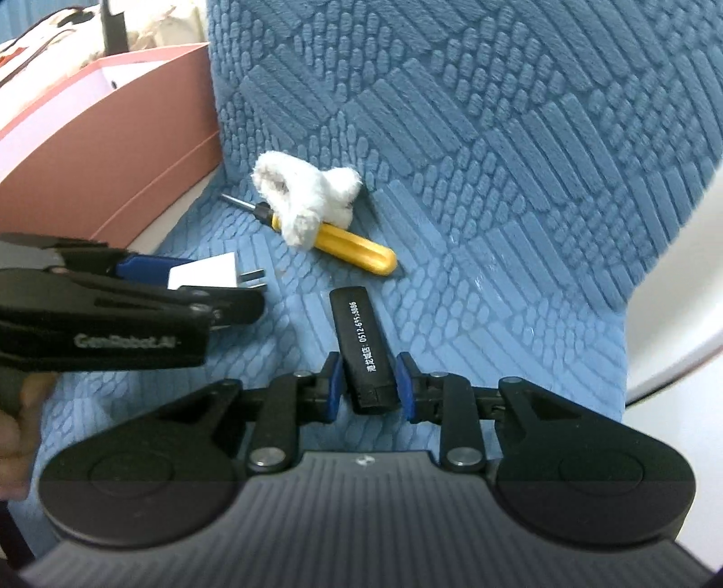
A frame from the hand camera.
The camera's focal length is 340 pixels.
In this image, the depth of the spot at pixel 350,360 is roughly 5.5 inches.
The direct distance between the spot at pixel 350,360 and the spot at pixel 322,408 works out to 1.8 inches.
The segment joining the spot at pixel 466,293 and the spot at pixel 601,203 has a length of 4.0 inches.
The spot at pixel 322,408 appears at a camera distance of 3.7 inches.
